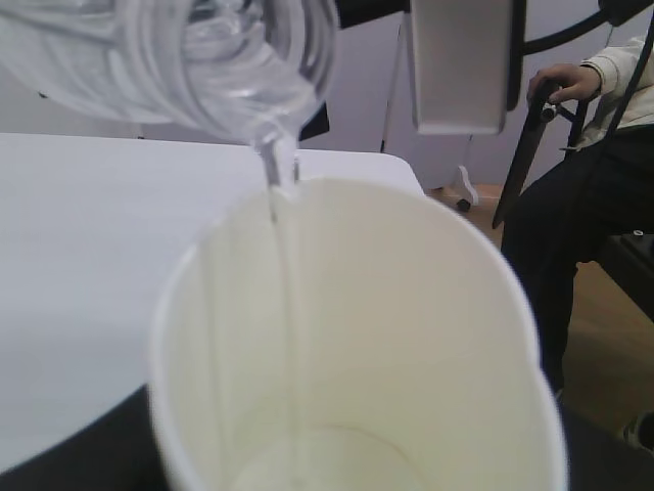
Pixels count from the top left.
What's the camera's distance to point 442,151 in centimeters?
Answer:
163.7 centimetres
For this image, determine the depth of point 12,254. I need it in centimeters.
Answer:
31.4 centimetres
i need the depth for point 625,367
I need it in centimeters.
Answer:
116.5 centimetres
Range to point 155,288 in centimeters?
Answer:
29.9 centimetres
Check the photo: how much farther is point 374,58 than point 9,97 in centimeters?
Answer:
76.2 centimetres
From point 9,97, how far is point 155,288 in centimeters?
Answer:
52.7 centimetres
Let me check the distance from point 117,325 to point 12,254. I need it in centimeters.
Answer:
10.1 centimetres
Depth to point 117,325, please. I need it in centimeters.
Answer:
27.0 centimetres
